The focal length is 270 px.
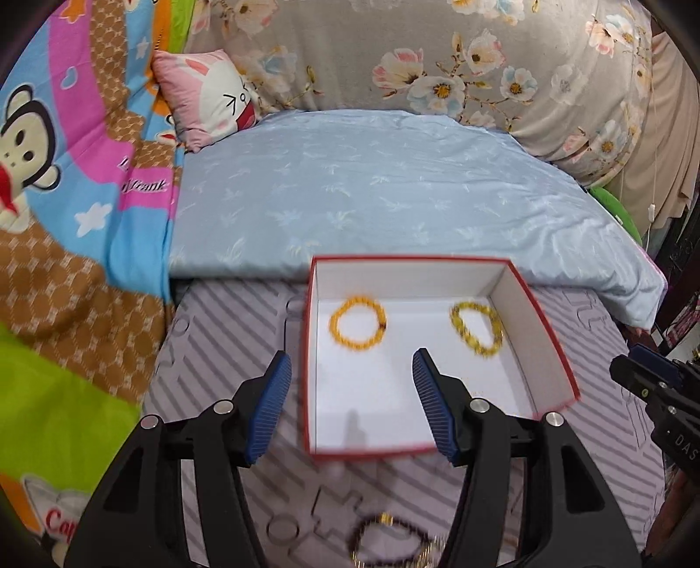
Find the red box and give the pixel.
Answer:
(565,354)

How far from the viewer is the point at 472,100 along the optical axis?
0.774 m

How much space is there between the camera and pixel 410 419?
0.695 ft

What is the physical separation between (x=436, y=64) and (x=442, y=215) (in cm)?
73.9

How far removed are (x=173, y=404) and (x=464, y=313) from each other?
330 millimetres

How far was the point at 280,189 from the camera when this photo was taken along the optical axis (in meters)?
0.412

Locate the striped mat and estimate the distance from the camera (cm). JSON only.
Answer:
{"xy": [210, 332], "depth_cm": 26.2}

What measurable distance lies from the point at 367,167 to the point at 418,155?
18.9cm

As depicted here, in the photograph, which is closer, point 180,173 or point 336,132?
point 180,173

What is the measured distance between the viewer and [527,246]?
13.87 inches

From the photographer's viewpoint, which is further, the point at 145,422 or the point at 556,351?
the point at 556,351

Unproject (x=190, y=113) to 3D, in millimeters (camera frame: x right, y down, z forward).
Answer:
(-428, -458, 519)

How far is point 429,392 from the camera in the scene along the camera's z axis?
9.4 centimetres

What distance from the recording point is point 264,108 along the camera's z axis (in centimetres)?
81.0

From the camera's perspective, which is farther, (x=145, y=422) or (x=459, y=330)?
(x=459, y=330)

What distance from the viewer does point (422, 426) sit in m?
0.207

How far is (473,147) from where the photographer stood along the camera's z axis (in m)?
0.707

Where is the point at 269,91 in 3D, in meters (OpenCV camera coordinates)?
(-0.290, -0.697, 0.761)

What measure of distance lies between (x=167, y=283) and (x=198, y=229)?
0.090 metres
